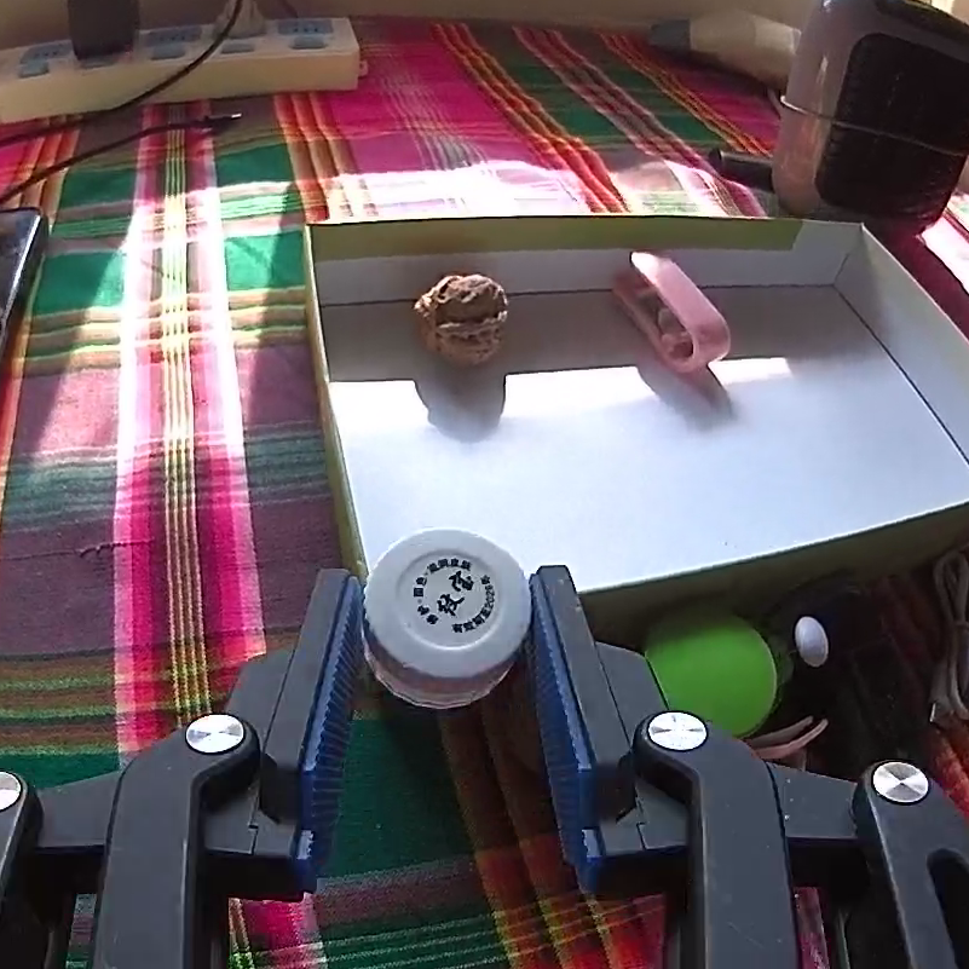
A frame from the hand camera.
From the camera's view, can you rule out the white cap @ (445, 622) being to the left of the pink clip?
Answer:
no
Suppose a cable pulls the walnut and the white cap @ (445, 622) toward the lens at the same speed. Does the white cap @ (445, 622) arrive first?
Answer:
yes
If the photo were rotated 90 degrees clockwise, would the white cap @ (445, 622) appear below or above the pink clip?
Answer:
above
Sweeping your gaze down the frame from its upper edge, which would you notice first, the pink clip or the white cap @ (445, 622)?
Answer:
the pink clip
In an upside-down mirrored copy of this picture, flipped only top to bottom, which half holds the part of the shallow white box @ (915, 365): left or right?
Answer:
right
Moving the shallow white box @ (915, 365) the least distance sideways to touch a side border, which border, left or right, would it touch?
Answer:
right
